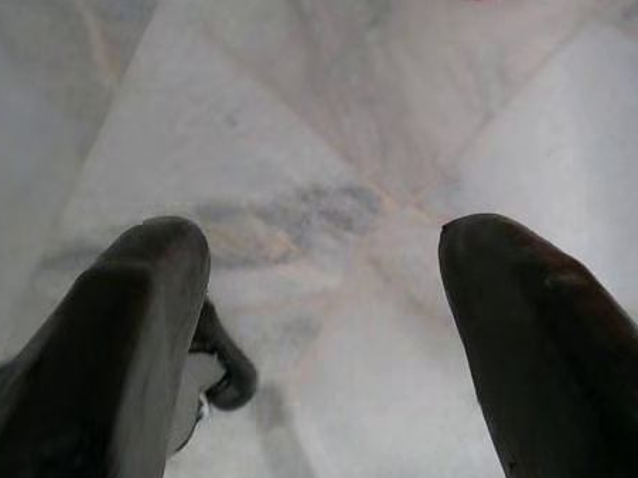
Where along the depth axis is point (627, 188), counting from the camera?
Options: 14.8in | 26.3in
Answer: 26.3in
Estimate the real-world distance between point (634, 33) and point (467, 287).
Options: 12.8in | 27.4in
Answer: 27.4in
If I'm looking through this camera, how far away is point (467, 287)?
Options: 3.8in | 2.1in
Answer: 3.8in
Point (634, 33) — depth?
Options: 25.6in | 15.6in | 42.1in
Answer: 25.6in
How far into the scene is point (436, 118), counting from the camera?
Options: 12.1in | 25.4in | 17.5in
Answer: 25.4in
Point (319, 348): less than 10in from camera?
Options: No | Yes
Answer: No
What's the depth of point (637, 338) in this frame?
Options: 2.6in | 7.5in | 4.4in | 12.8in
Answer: 2.6in
